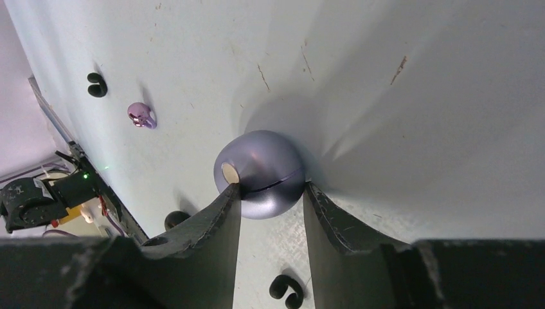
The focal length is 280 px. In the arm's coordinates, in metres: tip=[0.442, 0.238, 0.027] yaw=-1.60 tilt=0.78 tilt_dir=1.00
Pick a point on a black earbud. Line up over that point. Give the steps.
Black earbud: pixel (97, 90)
Spot straight below the gripper: (273, 187)
Gap right in the picture ~ -0.264 m
Gap up in the picture ~ 0.003 m
Picture right, in the arm's axes = (cos(yaw), sin(yaw)) = (cos(-1.60), sin(-1.60)) = (-0.029, -1.000)
Picture up, in the arm's axes = (-sin(yaw), cos(yaw)) = (1.000, -0.029)
Move = gap right * picture right + gap up * picture up = -0.264 * (-0.029, -1.000) + 0.003 * (1.000, -0.029) = (0.011, 0.264) m
New position = tip + move = (0.442, 0.238) + (0.011, 0.264) = (0.453, 0.502) m
Distance to move = sqrt(0.011**2 + 0.264**2) = 0.264 m
Lined up already (within 0.02 m)? 0.264 >= 0.02, so no
